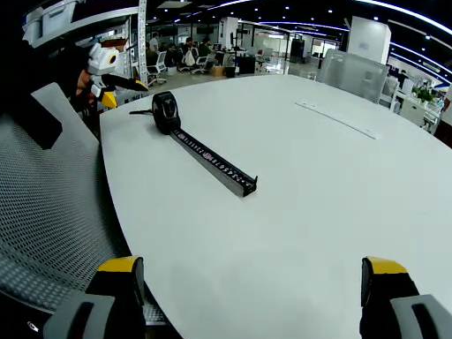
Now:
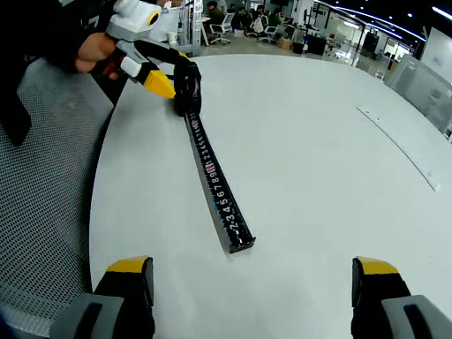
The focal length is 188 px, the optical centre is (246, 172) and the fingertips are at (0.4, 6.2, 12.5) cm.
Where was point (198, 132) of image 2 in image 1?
[187, 140]
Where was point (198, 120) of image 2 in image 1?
[183, 133]
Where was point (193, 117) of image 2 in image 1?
[178, 132]
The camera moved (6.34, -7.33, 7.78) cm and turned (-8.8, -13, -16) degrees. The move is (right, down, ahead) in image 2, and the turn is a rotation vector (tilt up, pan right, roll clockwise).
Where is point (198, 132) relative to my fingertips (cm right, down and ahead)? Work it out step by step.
Same point in image 1: (187, 140)
Lens distortion: small
Corrected for the turn = (187, 140) rotated by (8.8, 13, 16) degrees = (244, 102)
Shift in x = 244 − 198 = 46 px
Pixels from centre = 244 − 246 = -2 px
Depth = (focal length × move right − pixels from centre × move ahead) / shift = (188 × 6.34 − (-2) × 7.78) / 46 = (1191.92 − (-15.56)) / 46 = 1207.48 / 46 = 26.2 cm
Right of the camera ≈ -7.1 cm
Down from the camera ≈ -5.8 cm
From the fingertips = (right, down, depth) − fingertips = (-7.1, -5.8, 26.2) − (0.4, 6.2, 12.5) = (-7.5, -12.0, 13.7) cm
Would the fingertips close on that exact spot? no
